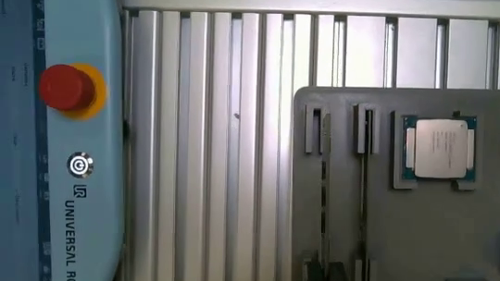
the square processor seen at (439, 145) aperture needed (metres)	0.051
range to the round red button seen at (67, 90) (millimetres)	222
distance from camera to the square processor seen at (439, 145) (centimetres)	25.9
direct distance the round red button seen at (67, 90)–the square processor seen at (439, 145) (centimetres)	24.7
